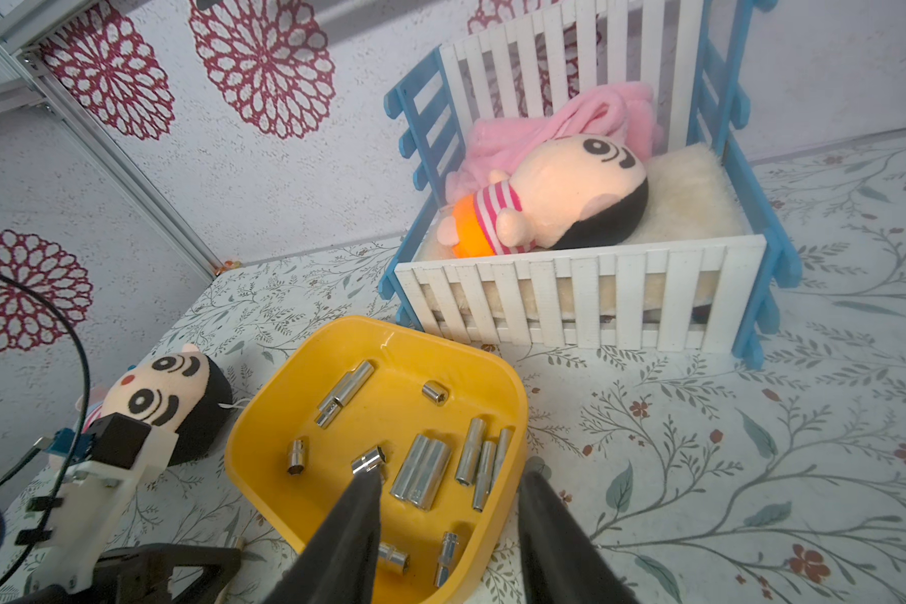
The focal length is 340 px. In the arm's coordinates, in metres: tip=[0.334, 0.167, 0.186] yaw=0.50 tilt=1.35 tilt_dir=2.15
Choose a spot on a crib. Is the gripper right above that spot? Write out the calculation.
Crib: at (584, 303)
Spot straight below the gripper: below the image
Gap right in the image ~ 0.079 m
Gap up in the image ~ 0.173 m
Image right, in the arm's axes = (cos(yaw), sin(yaw)) = (cos(0.50), sin(0.50)) = (0.878, 0.479)
Image up, in the arm's axes = (-sin(yaw), cos(yaw)) = (-0.479, 0.878)
Move = gap right * image right + gap up * image up = 0.079 * (0.878, 0.479) + 0.173 * (-0.479, 0.878) = (-0.014, 0.190) m
Target = tip + move = (0.334, 0.167) + (-0.014, 0.190) = (0.320, 0.357) m
Length of the move = sqrt((-0.014)**2 + 0.190**2) = 0.191 m
Lined up (within 0.02 m)? 0.191 >= 0.02, so no
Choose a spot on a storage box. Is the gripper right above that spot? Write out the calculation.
Storage box: at (259, 453)
Spot straight below the gripper: below the image
Gap right in the image ~ -0.234 m
Gap up in the image ~ 0.115 m
Image right, in the arm's axes = (cos(yaw), sin(yaw)) = (cos(0.50), sin(0.50)) = (0.878, 0.479)
Image up, in the arm's axes = (-sin(yaw), cos(yaw)) = (-0.479, 0.878)
Move = gap right * image right + gap up * image up = -0.234 * (0.878, 0.479) + 0.115 * (-0.479, 0.878) = (-0.261, -0.011) m
Target = tip + move = (0.334, 0.167) + (-0.261, -0.011) = (0.073, 0.156) m
Length of the move = sqrt((-0.261)**2 + (-0.011)**2) = 0.261 m
Lined up (within 0.02 m)? 0.261 >= 0.02, so no
